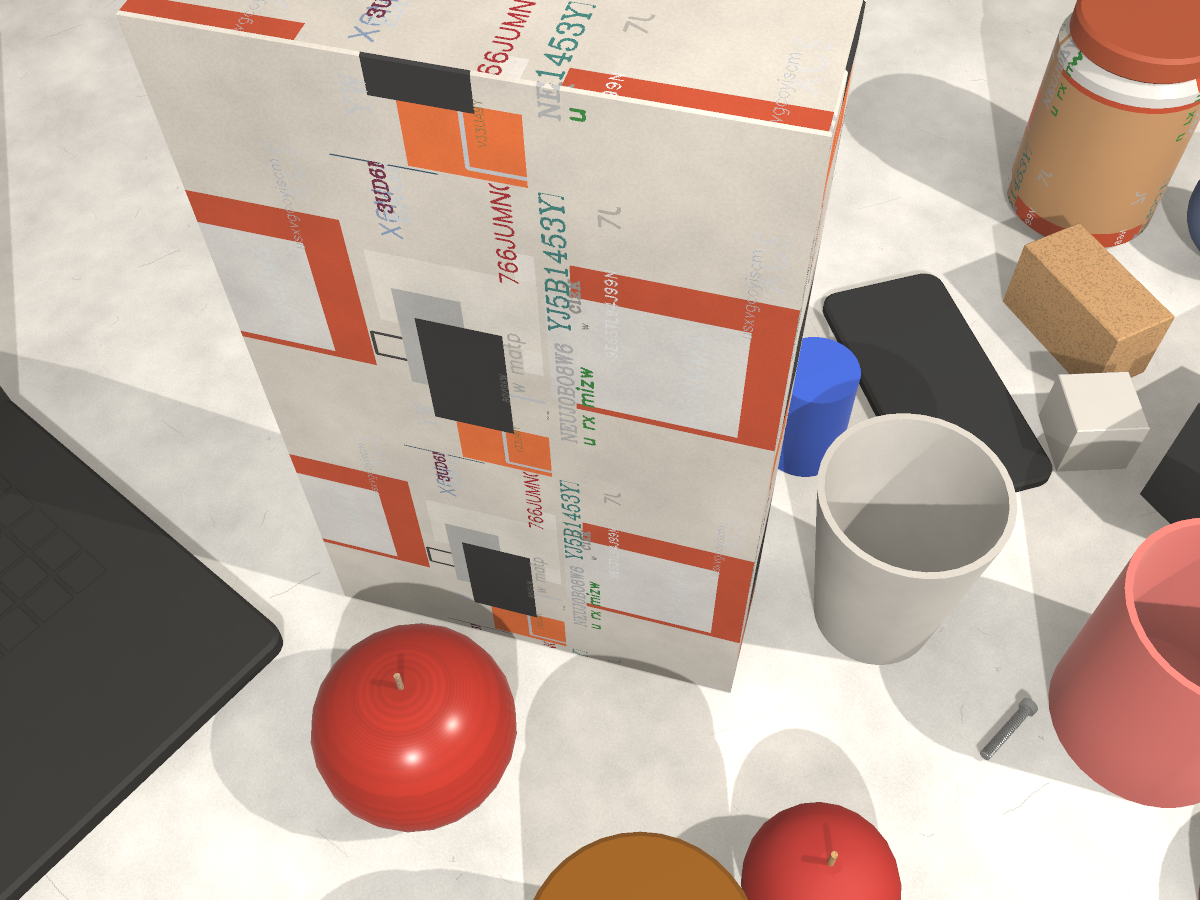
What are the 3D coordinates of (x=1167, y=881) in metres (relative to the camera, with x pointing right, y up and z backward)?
(0.232, -0.177, -0.494)

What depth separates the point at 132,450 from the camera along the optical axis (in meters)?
0.626

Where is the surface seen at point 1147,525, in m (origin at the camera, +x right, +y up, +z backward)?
(0.268, -0.037, -0.591)

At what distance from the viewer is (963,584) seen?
475mm

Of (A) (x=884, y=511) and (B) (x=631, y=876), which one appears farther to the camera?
(A) (x=884, y=511)

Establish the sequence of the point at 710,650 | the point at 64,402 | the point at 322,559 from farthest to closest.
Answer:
the point at 64,402, the point at 322,559, the point at 710,650

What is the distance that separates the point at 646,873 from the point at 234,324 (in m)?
0.414

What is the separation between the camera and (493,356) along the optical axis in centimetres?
38.8

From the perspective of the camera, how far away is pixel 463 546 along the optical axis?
500mm

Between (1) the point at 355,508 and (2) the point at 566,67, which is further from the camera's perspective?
(1) the point at 355,508

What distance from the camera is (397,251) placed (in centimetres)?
35.9

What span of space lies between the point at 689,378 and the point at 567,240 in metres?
0.062

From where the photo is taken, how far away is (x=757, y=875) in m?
0.455

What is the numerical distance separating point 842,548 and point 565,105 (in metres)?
0.240

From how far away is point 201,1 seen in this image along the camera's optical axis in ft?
1.033

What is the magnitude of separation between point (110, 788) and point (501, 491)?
8.64 inches

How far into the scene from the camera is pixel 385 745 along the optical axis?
0.457m
